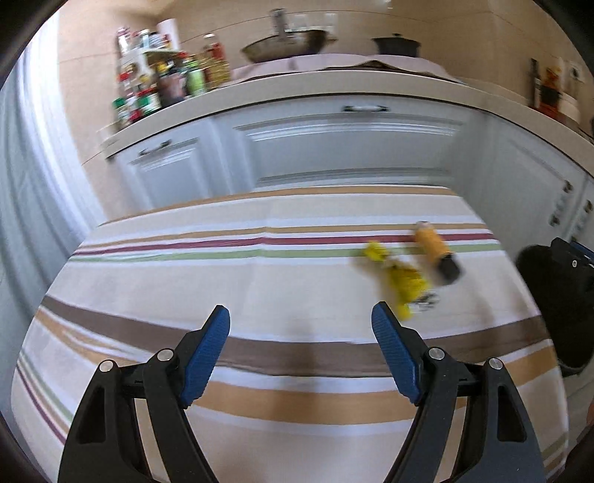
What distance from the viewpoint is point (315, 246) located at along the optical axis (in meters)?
0.24

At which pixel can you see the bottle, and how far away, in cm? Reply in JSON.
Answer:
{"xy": [438, 256], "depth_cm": 18.3}

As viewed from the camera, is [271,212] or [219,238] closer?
[219,238]

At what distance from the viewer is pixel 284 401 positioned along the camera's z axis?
12.8 centimetres

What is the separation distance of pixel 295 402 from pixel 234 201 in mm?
289

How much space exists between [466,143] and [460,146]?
0.02m

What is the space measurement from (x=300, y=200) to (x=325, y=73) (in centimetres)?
36.0

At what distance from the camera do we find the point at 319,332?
0.544 ft

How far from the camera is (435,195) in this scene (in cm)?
28.9

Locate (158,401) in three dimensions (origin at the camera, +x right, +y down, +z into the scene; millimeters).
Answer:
(-43, 46, 47)

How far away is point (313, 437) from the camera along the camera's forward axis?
10.7 cm

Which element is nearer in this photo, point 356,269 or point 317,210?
point 356,269

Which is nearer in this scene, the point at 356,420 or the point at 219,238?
the point at 356,420

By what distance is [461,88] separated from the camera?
383mm

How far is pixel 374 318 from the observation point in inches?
4.44

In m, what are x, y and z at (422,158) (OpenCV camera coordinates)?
(0.362, -0.268, 0.566)

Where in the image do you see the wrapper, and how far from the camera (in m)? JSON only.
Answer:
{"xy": [400, 280], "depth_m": 0.173}

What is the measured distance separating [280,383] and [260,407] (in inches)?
0.91

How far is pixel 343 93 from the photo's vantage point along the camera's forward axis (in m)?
0.45
